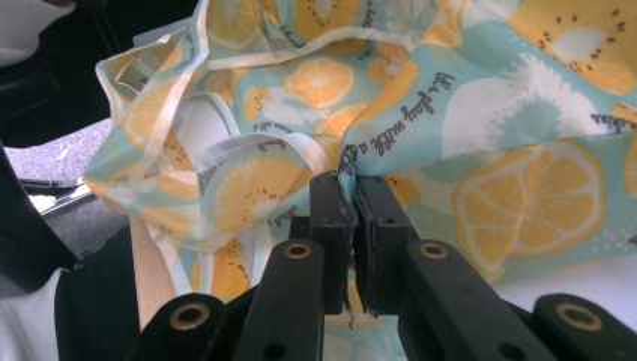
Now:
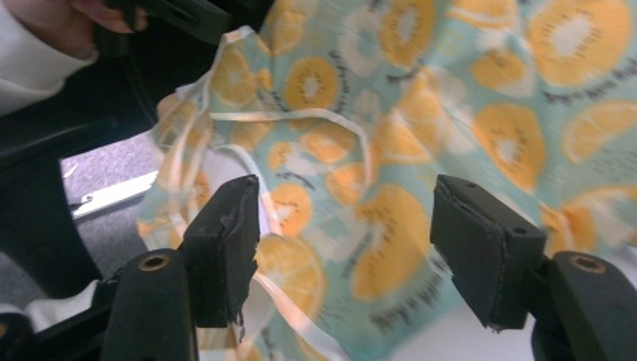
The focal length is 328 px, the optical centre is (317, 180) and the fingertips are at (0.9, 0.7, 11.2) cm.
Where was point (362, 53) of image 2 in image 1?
out of view
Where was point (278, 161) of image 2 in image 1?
[255, 109]
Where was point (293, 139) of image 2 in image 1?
[274, 83]
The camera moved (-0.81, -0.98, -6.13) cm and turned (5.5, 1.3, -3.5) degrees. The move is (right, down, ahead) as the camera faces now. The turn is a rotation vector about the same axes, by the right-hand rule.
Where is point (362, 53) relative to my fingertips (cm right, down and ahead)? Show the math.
Same point in image 1: out of view, so can't triangulate
Depth by eye ≈ 26.3 cm
Right of the camera = (x − centre x) × depth ÷ focal length = (362 − 317) × 26.3 ÷ 328 = 3.6 cm
Down from the camera = (y − centre y) × depth ÷ focal length = (53 − 180) × 26.3 ÷ 328 = -10.2 cm
Offset = (right, down, depth) − fingertips = (3.6, -10.2, 26.3) − (0.9, 0.7, 11.2) = (2.7, -10.9, 15.1) cm
Is that point where the fingertips would close? no
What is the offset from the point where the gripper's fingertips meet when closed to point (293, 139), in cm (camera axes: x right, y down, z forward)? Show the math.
Same point in image 1: (274, 83)
Lens distortion: small
Without the rotation = (274, 83) rotated by (-5.5, -1.3, 3.5) degrees = (272, 114)
Parallax in y = 114 − 139 = -25 px
Pixels from centre = 114 − 180 = -66 px
Depth = (focal length × move down − pixels from centre × move ahead) ÷ parallax = (328 × (-0.98) − (-66) × (-6.13)) ÷ (-25) = (-321.44 − 404.58) ÷ (-25) = -726.02 ÷ (-25) = 29.0 cm
Right of the camera = (x − centre x) × depth ÷ focal length = (293 − 317) × 29.0 ÷ 328 = -2.1 cm
Down from the camera = (y − centre y) × depth ÷ focal length = (139 − 180) × 29.0 ÷ 328 = -3.6 cm
Offset = (right, down, depth) − fingertips = (-2.1, -3.6, 29.0) − (0.9, 0.7, 11.2) = (-3.0, -4.3, 17.8) cm
Is that point where the fingertips would close? no
